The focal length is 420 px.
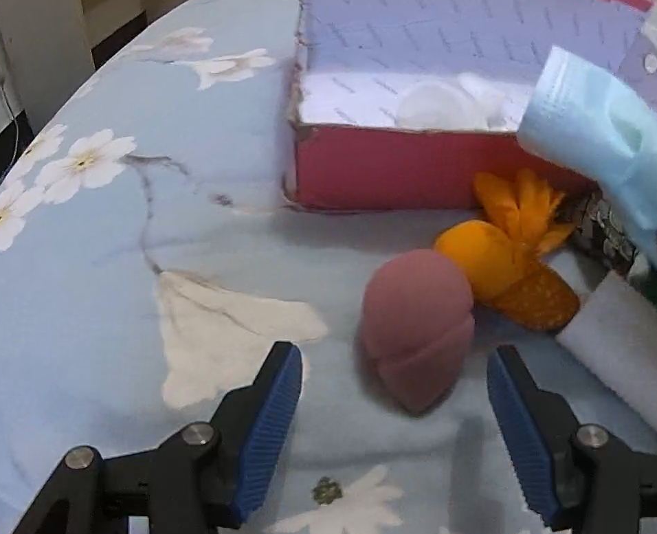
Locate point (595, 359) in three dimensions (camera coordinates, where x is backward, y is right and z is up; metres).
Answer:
(-0.130, 0.096, -0.036)

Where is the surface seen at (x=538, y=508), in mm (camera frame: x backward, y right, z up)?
(-66, 39, -49)

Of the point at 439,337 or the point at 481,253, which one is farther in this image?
the point at 481,253

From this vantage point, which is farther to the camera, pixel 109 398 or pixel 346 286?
pixel 346 286

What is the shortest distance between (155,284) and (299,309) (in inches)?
2.33

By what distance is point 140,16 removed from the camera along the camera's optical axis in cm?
174.3

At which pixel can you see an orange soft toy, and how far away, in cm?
(509, 260), 14.1 cm

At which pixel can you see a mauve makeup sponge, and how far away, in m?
(416, 321), 0.124 m

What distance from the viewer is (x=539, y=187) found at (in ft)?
0.53

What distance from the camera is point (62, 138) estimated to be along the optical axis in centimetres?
23.0

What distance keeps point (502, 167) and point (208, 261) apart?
128 mm

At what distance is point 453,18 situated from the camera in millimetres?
258

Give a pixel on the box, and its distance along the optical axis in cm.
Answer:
(409, 167), 16.6 cm

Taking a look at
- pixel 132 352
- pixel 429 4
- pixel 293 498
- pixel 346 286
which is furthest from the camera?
pixel 429 4

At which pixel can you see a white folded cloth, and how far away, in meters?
(643,370), 0.119 meters

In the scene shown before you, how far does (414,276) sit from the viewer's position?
12.7cm

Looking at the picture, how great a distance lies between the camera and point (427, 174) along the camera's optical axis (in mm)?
169

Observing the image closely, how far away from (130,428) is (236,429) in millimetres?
65

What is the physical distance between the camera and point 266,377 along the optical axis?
0.10 meters

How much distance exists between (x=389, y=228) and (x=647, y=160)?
0.363 ft

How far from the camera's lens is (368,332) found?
135 mm
